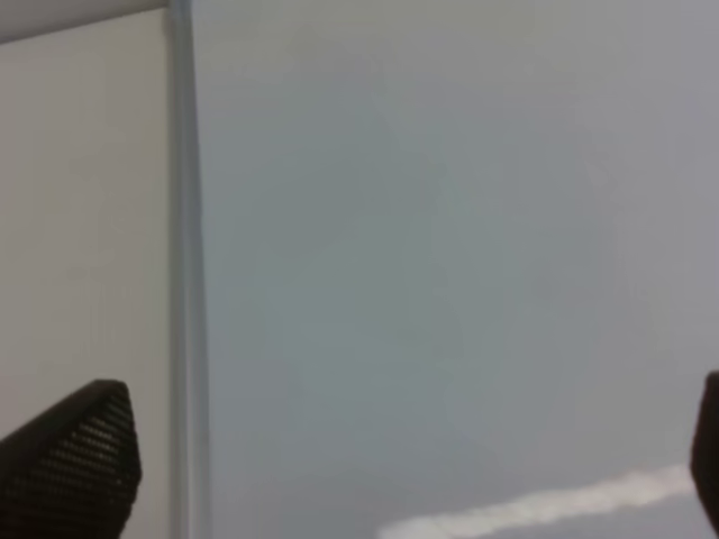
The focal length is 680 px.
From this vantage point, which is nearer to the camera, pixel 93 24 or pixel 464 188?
pixel 464 188

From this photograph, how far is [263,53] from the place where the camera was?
1.712ft

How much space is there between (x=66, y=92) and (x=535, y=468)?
1.481 feet

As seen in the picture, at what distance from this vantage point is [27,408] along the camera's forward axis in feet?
1.420

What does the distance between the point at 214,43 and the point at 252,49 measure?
3.3 cm

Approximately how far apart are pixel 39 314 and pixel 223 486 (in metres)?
0.180

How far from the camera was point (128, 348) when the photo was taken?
1.454 feet

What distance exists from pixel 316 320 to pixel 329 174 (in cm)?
10.6

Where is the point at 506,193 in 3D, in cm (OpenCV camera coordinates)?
(9.1, -5.2, 44.4)

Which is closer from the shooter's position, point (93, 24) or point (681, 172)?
point (681, 172)

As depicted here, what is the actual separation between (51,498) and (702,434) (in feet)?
0.347

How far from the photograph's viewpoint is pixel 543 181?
1.455 ft

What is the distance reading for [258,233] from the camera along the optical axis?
46.1cm

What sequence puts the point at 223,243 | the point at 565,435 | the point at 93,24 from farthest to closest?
the point at 93,24, the point at 223,243, the point at 565,435

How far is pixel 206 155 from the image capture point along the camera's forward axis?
1.618 ft

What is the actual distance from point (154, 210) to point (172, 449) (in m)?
0.171

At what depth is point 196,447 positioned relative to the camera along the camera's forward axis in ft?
1.339

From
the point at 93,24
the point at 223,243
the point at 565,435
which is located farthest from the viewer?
the point at 93,24

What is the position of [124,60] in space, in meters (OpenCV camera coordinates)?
(-0.194, -0.172, 0.552)

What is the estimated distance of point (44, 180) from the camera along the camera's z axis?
514 millimetres

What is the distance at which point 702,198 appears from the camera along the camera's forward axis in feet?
1.388

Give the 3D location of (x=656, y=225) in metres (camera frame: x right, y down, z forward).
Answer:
(0.178, -0.030, 0.420)

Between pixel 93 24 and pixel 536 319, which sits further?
pixel 93 24
